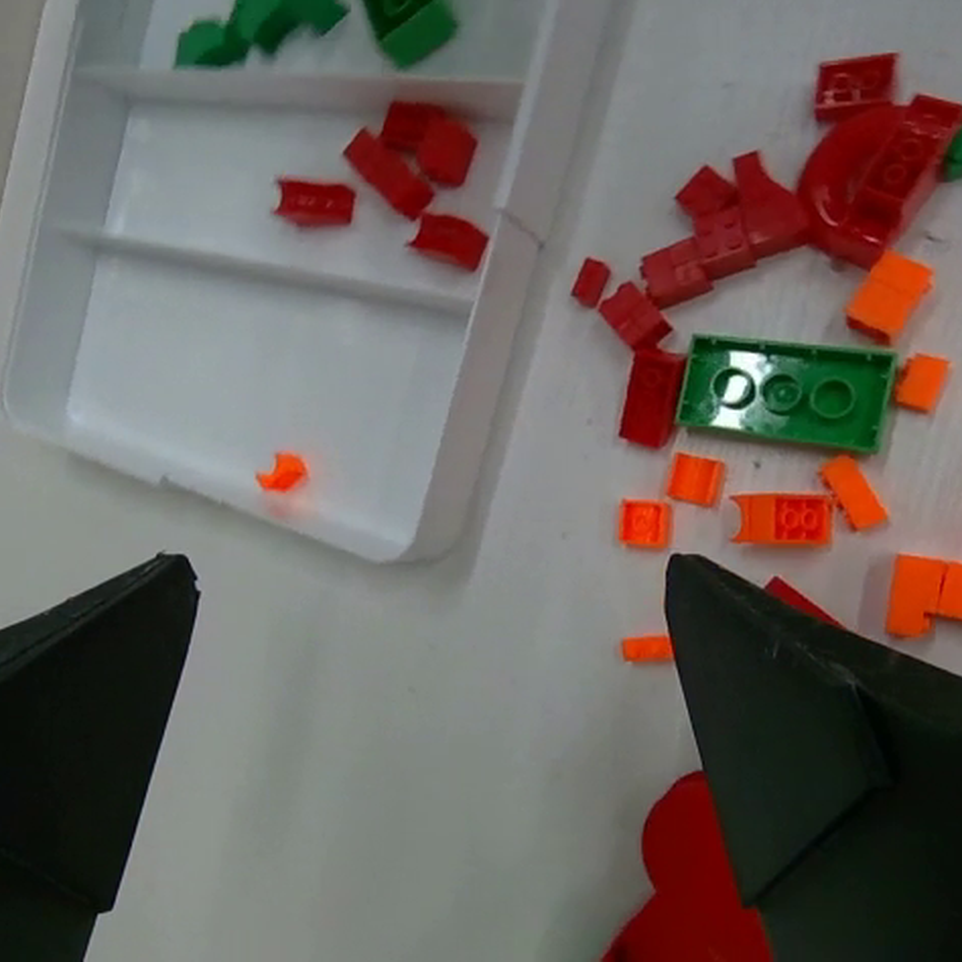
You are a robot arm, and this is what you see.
<question>Which half, top or bottom, does the red lego at x=658, y=372 occupy after the frame is given a three-quarter turn clockwise?</question>
<answer>top</answer>
<question>A stop to keep the green brick at x=758, y=388 from being shoved away by the gripper should go on which side of the green brick at x=758, y=388, right or left, in the camera's view?</question>
<answer>right</answer>
